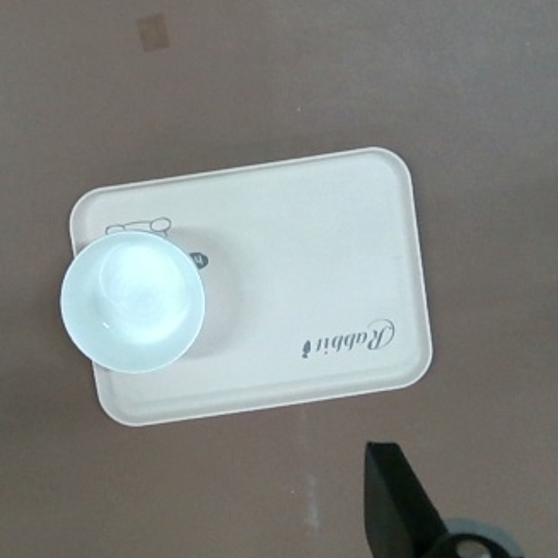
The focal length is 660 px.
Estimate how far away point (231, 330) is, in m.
0.603
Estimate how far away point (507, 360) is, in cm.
60.3
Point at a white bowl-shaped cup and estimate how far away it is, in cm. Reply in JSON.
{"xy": [130, 292], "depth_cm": 58.4}
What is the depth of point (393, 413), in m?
0.608
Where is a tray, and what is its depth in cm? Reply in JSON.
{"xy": [304, 246], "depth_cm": 59.6}
